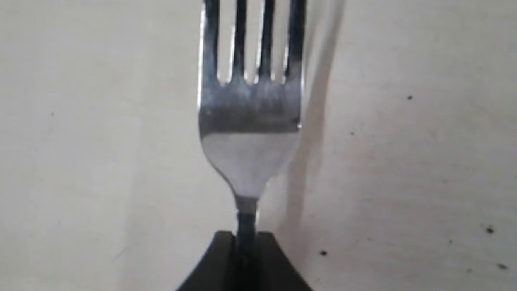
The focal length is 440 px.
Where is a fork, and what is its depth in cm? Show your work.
Location: (248, 118)
Edge pixels: (198, 103), (300, 107)
Size in the image = √((300 - 198)² + (107 - 103)²) = 102 px
Actual size ≈ 2.6 cm
Distance = focal length × actual size / size in the image = 440 × 2.6 / 102 = 11.2 cm
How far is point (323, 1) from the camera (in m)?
0.135
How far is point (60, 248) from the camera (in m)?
0.165
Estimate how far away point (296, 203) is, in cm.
13.8
